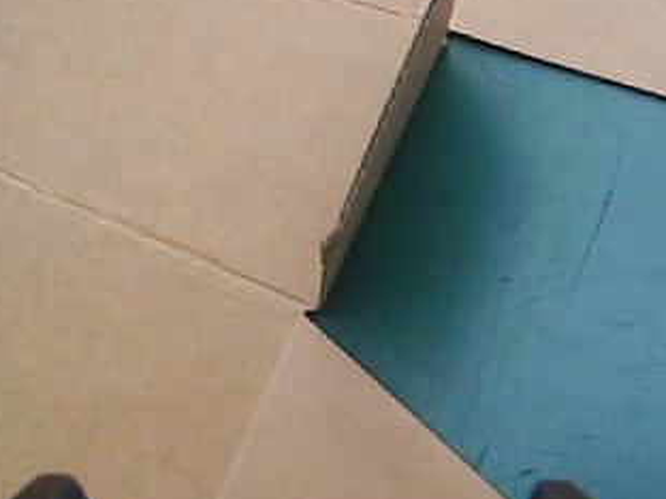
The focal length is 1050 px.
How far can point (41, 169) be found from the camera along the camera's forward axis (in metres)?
0.370

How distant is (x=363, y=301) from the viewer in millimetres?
325

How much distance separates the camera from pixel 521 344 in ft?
1.012

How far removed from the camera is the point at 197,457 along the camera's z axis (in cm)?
32.5

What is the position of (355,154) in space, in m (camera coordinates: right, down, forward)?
(0.007, -0.030, 0.339)

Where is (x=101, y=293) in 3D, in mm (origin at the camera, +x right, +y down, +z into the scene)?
(-78, 15, 350)

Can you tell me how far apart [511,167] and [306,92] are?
73mm

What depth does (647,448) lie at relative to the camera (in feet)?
0.955

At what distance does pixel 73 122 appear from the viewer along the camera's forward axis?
1.219 ft

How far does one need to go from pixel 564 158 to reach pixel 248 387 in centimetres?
11.9

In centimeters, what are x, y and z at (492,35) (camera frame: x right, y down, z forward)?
(5.0, -6.7, 33.7)

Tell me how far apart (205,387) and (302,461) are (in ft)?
0.131

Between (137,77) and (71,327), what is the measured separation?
0.298 ft

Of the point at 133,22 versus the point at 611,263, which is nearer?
the point at 611,263

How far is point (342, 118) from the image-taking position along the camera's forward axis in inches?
13.53

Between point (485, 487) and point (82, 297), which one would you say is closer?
point (485, 487)

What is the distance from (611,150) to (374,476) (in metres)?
0.119

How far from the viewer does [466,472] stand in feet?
0.992

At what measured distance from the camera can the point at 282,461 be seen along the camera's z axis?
0.317m

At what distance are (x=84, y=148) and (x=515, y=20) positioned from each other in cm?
15.2

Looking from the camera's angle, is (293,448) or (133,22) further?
(133,22)
